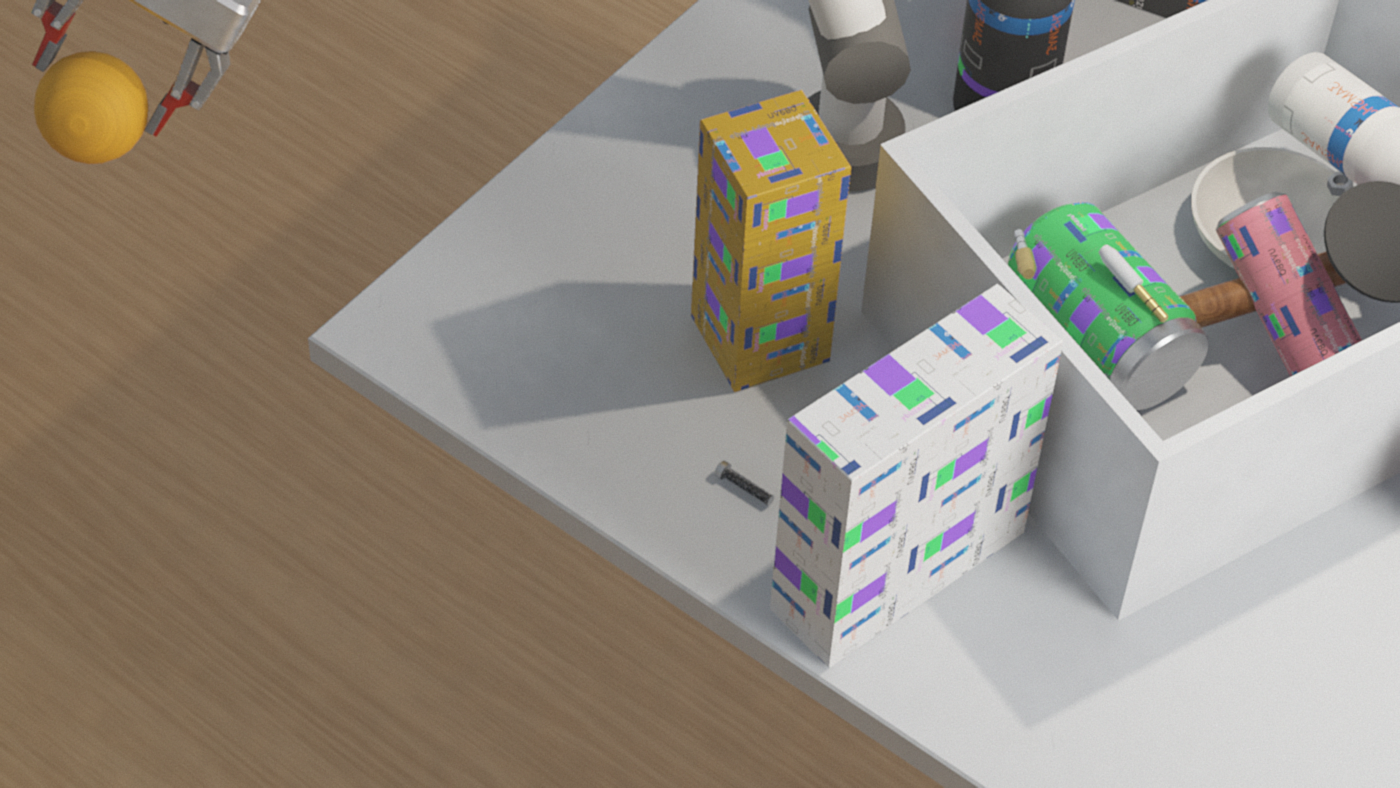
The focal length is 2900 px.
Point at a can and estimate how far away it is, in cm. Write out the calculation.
Position in the image: (1287, 282)
Edges: (1253, 298), (1321, 263)
Size in pixels = √((1321 − 1253)² + (298 − 263)²) = 76 px
True size ≈ 5.0 cm
Depth = focal length × true size / size in pixels = 2900 × 5.0 / 76 = 190.8 cm
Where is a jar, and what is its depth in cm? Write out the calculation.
Position in the image: (1109, 308)
Edges: (1038, 218), (1184, 383)
Size in pixels = √((1184 − 1038)² + (383 − 218)²) = 220 px
True size ≈ 15.0 cm
Depth = focal length × true size / size in pixels = 2900 × 15.0 / 220 = 197.7 cm
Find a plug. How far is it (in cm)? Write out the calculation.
Position in the image: (1130, 279)
Edges: (1102, 247), (1165, 320)
Size in pixels = √((1165 − 1102)² + (320 − 247)²) = 96 px
True size ≈ 6.5 cm
Depth = focal length × true size / size in pixels = 2900 × 6.5 / 96 = 196.4 cm
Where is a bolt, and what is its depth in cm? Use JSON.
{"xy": [742, 482], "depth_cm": 191.9}
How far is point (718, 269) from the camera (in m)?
1.925
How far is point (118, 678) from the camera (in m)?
2.855
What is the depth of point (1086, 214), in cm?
198.0
